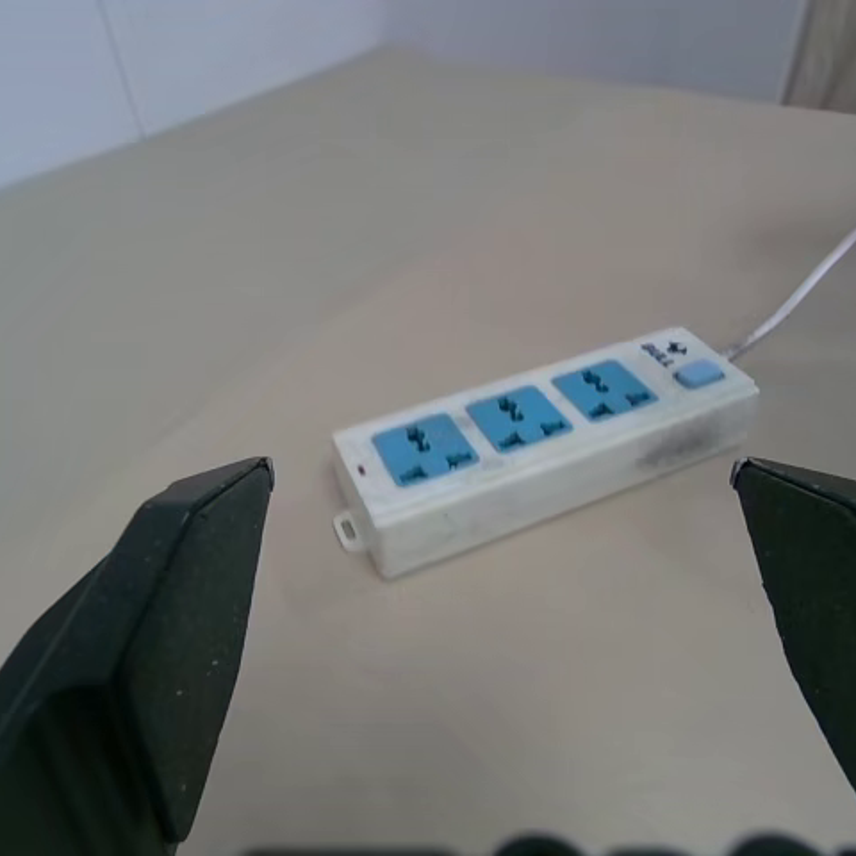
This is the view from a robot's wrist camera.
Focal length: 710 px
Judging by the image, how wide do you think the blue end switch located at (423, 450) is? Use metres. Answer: ~0.032 metres
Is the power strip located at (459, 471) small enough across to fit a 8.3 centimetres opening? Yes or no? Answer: Yes
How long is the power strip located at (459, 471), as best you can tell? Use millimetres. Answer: ~182 millimetres
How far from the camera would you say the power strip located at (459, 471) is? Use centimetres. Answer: ~26.0 centimetres
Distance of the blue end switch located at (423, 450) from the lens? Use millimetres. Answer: ~273 millimetres
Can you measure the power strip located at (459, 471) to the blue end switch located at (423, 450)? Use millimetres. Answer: ~20 millimetres
